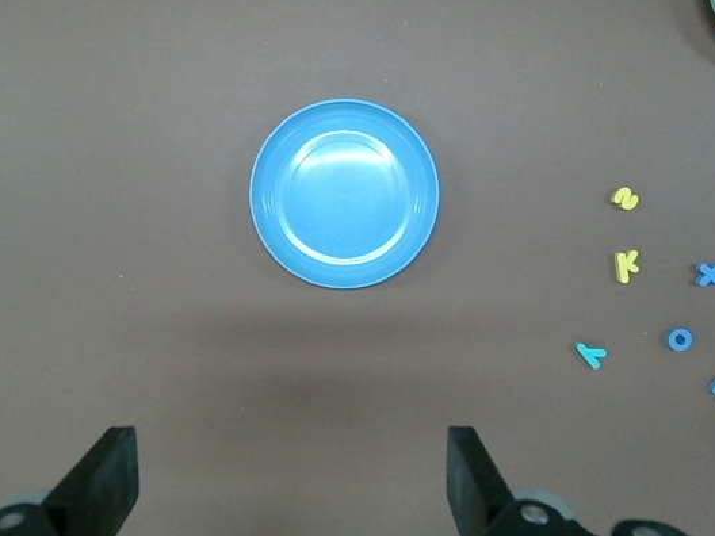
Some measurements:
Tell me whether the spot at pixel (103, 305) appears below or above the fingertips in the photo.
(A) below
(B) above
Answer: (B)
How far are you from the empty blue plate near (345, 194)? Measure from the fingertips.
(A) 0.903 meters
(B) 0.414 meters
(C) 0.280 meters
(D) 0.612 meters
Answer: (B)
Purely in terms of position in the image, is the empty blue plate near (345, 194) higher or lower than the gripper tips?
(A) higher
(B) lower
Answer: (A)
